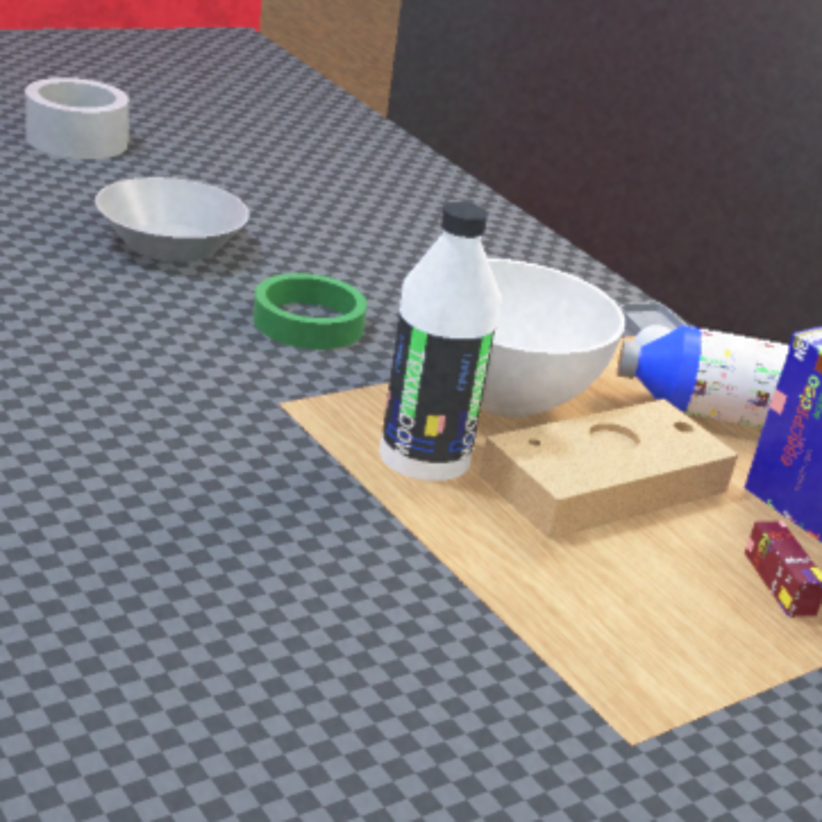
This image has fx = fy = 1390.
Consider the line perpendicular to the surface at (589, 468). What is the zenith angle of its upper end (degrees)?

Approximately 0 degrees.

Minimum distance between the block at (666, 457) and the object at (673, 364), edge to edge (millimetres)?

Approximately 23mm.

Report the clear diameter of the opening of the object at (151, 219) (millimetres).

Approximately 129mm.

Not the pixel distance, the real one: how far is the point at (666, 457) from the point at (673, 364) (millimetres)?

Approximately 122mm.

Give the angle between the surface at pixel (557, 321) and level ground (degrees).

Approximately 65 degrees.

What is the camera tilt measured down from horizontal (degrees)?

Approximately 29 degrees.

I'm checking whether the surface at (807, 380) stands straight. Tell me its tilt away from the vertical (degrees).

Approximately 0 degrees.

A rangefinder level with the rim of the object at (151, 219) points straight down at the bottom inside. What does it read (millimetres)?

Approximately 33mm.

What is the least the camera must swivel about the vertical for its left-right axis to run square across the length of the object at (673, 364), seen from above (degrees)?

Approximately 87 degrees.

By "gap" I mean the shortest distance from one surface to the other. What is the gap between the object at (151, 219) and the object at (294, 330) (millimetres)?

Approximately 69mm.

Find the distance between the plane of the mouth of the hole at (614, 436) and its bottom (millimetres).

Approximately 7mm.

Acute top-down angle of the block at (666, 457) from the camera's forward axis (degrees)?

Approximately 53 degrees.

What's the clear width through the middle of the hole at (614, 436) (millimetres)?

Approximately 39mm.

